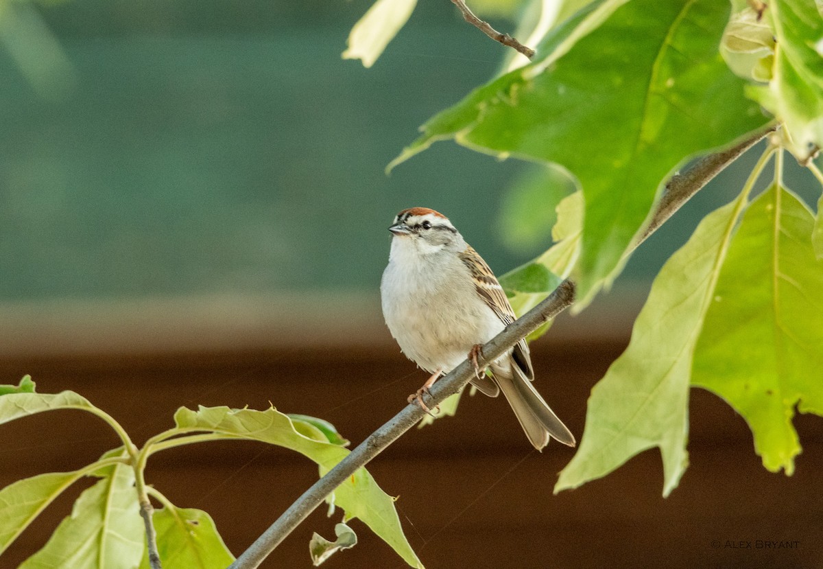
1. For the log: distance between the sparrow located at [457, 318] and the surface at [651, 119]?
about 28.2 cm
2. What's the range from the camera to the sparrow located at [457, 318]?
about 62.4 cm
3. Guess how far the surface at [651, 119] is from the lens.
about 35.1 cm
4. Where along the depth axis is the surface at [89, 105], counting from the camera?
about 77.3 cm
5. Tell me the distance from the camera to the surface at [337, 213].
about 73.6 cm
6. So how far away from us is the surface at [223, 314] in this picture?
about 68.1 cm
